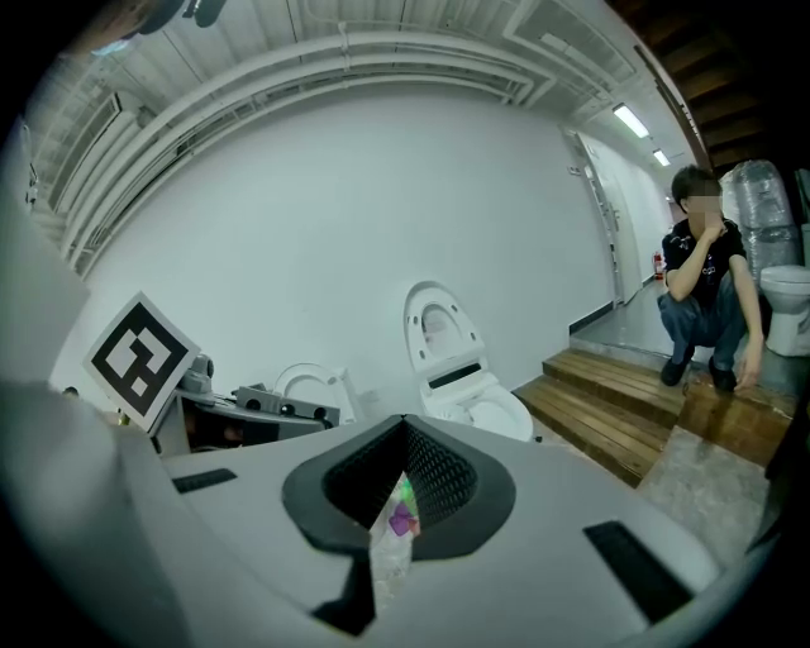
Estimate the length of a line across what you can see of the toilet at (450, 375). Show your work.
True size ≈ 40.8 cm
Edges: (419, 395), (485, 354)
Size in pixels = √((485 − 419)² + (395 − 354)²) = 78 px
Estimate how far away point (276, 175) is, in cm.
89.9
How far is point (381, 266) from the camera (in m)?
1.067
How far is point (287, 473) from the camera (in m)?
0.050
